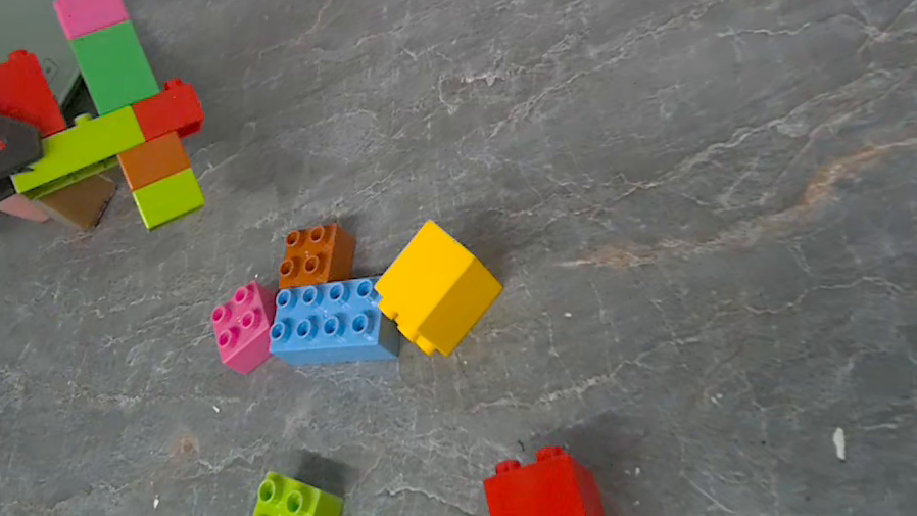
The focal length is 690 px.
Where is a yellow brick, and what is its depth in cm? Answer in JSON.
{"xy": [435, 286], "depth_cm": 28.9}
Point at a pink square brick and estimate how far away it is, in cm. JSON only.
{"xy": [245, 316], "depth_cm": 35.3}
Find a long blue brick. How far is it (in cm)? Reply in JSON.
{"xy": [327, 329], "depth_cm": 32.1}
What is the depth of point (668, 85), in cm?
31.1
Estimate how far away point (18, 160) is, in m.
0.316
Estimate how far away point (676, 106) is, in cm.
30.3
